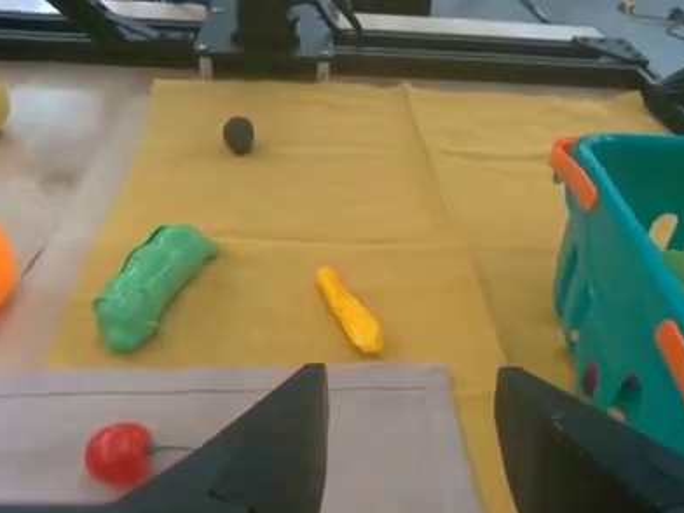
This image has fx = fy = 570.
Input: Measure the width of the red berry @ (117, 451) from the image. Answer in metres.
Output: The red berry @ (117, 451): about 0.024 metres.
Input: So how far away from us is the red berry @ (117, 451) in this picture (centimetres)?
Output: I'd say 21.7 centimetres.
